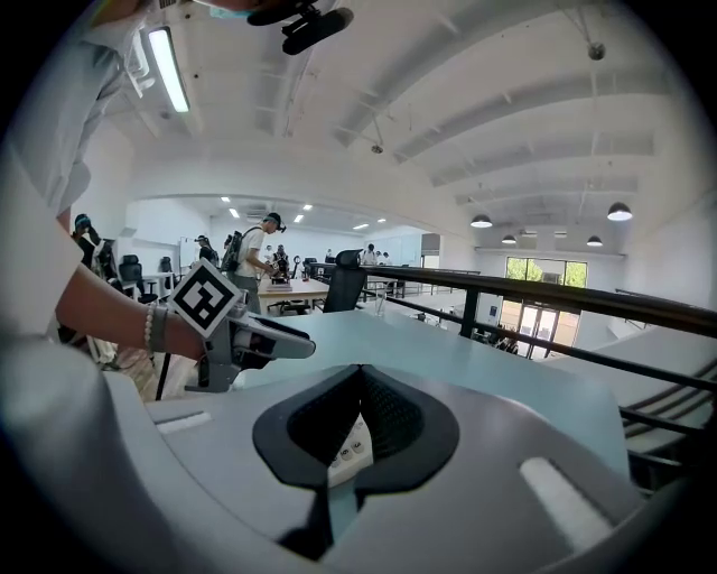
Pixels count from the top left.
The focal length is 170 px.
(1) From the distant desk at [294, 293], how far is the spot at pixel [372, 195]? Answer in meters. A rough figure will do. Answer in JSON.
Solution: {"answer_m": 3.18}
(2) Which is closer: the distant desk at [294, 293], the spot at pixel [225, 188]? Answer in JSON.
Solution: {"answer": "distant desk at [294, 293]"}
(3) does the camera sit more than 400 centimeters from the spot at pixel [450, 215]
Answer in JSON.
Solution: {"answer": true}
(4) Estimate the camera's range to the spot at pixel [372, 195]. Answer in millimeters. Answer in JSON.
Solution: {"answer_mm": 3642}
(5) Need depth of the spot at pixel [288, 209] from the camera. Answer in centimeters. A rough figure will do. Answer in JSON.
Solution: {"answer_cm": 504}
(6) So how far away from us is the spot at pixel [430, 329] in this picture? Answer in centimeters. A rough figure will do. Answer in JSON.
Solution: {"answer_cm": 76}
